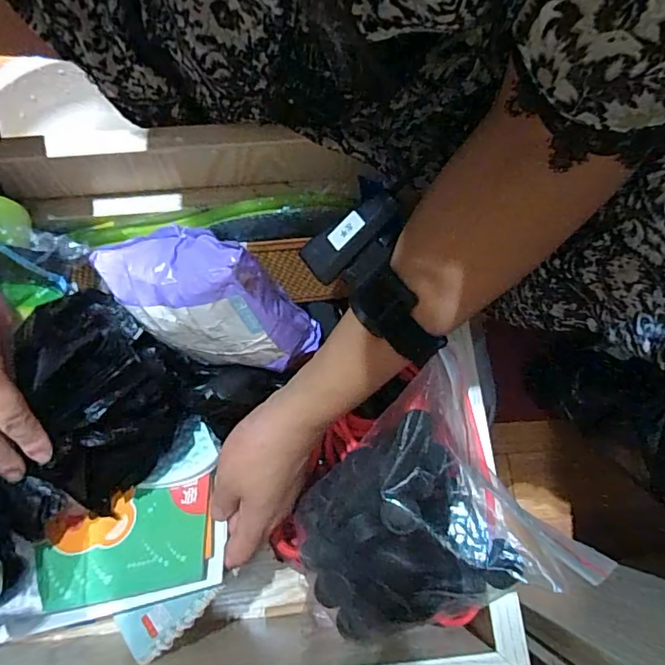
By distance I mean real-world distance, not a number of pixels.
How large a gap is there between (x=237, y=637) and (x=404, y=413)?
0.927ft

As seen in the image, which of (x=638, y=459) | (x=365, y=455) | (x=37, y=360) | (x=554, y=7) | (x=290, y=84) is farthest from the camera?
(x=638, y=459)

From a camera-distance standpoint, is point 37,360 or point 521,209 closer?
point 521,209

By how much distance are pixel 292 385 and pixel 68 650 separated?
0.335 metres

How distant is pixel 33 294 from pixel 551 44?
0.349m

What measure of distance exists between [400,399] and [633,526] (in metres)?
0.305

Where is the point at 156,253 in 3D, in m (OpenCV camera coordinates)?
(-0.123, -0.055, 0.357)

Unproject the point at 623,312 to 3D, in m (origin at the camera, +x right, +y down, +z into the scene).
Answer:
(0.168, -0.012, 0.294)

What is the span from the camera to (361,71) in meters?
0.281

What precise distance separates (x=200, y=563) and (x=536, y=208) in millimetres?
321

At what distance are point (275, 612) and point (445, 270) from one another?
0.348m

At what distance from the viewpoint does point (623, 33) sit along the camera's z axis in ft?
0.560

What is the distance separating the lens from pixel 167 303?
1.146 ft

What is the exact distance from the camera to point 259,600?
0.455 metres

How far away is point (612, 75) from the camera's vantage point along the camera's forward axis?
18.4 cm

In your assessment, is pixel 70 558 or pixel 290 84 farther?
pixel 70 558

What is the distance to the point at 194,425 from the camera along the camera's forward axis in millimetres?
429

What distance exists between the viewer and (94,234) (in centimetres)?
39.1

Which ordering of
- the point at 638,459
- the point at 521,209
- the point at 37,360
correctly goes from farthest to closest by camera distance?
the point at 638,459
the point at 37,360
the point at 521,209

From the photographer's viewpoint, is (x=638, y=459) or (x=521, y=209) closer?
(x=521, y=209)

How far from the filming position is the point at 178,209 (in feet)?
1.290

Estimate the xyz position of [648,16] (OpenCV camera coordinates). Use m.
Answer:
(0.102, -0.102, 0.166)

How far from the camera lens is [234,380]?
390 mm
